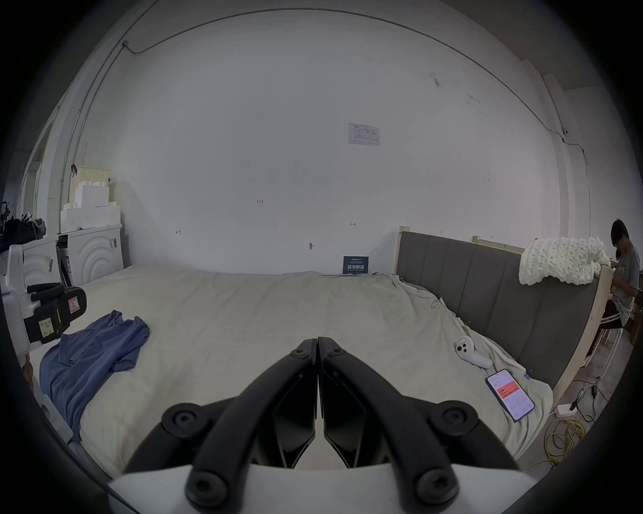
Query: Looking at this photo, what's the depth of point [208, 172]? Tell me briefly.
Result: 106.2 cm.
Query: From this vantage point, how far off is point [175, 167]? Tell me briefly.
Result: 101.7 cm from the camera.
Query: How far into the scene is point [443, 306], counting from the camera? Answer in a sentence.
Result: It's roughly 64.4 cm from the lens.
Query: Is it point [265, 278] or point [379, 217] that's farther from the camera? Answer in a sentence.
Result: Point [379, 217] is more distant.
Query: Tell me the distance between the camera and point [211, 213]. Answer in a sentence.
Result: The depth is 112.4 cm.
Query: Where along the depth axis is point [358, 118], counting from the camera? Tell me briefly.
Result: Approximately 107.8 cm.
